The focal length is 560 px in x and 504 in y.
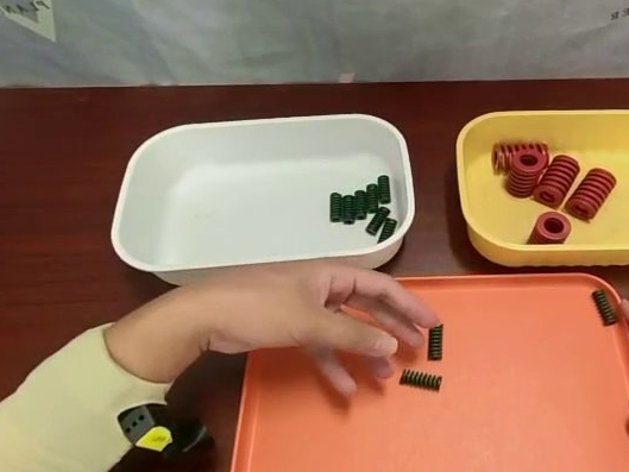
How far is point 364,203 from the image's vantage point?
535mm

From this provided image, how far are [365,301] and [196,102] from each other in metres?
0.36

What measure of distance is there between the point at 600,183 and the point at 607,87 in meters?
0.19

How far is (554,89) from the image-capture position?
2.020ft

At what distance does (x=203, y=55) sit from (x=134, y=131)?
11.7cm

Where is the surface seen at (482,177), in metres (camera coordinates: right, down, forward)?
(0.165, -0.063, 0.539)

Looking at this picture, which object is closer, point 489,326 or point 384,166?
point 489,326

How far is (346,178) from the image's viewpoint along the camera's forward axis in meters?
0.55

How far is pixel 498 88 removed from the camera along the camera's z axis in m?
0.63

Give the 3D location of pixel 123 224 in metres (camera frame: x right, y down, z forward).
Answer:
(-0.152, -0.013, 0.499)

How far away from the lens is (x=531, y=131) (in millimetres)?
522

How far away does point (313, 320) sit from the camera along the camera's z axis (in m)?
0.36

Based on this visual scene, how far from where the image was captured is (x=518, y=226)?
0.51 m

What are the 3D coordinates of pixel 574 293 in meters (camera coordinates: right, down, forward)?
(0.219, 0.056, 0.457)

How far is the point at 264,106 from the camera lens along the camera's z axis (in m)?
0.64

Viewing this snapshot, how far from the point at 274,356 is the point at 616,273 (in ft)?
0.99

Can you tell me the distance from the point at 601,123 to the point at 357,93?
0.899ft

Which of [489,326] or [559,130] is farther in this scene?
[559,130]

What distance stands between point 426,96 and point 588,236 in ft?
0.86

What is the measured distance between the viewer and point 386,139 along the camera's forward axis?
1.794 feet
